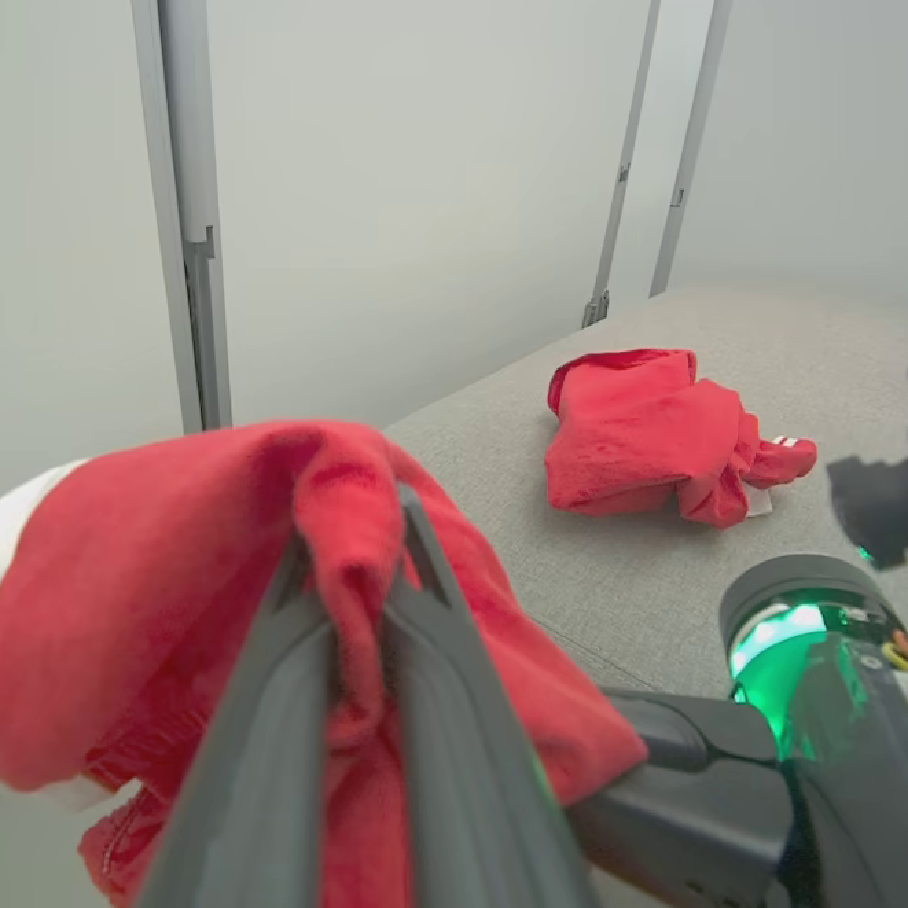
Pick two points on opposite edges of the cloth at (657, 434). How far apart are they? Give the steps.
Physical size ~ 18.3 cm
Edges: (559, 424), (814, 450)
Size in pixels = sqrt((814 - 559)**2 + (450 - 424)**2) = 256 px
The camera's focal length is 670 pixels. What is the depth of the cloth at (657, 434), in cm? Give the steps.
Depth = focal length * physical size / size in pixels = 670 * 18.3 / 256 = 47.9 cm
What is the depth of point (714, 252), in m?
1.32
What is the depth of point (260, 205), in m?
0.75
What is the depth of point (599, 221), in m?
1.39
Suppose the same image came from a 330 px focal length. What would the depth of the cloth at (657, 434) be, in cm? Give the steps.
Depth = focal length * physical size / size in pixels = 330 * 18.3 / 256 = 23.6 cm
